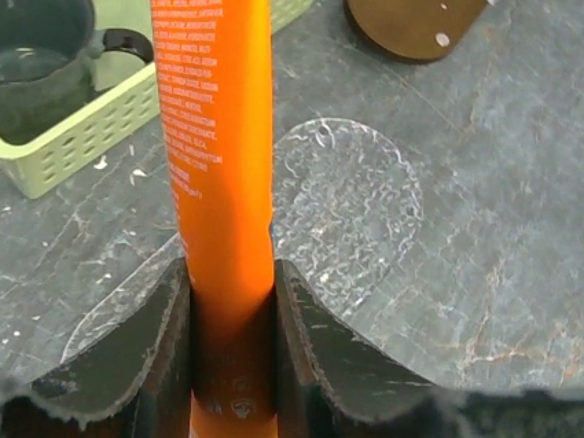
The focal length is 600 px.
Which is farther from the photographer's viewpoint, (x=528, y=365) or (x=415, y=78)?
(x=415, y=78)

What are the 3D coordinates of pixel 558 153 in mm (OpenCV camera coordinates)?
(215, -54, 497)

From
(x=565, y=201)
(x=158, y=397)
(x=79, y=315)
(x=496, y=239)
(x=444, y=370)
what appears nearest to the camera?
(x=158, y=397)

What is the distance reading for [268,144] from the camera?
108mm

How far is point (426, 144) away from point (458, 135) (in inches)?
1.21

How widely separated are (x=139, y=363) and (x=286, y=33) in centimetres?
41.7

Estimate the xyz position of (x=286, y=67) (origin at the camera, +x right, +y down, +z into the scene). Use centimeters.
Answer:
(-0.5, -11.6, 45.1)

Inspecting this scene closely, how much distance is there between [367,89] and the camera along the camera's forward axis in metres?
0.47

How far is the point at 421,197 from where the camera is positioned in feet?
1.45

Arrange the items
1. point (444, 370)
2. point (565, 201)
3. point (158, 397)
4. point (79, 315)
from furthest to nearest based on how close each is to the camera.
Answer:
point (565, 201) → point (444, 370) → point (79, 315) → point (158, 397)

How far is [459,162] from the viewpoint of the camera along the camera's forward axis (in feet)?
1.52

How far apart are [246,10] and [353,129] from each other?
1.170 feet

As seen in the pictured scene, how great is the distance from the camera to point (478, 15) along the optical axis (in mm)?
494

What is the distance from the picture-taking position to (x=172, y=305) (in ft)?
0.35

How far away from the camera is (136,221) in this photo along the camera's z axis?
1.224 feet

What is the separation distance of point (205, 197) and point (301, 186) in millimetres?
310

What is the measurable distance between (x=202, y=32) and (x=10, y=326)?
288mm

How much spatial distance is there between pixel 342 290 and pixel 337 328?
30.1 centimetres

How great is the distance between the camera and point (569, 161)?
19.60 inches

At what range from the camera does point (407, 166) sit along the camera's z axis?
448 millimetres

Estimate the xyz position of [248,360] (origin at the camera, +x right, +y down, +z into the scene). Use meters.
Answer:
(-0.009, 0.028, 0.120)

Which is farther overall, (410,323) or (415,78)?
(415,78)

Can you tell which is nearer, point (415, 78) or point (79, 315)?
point (79, 315)
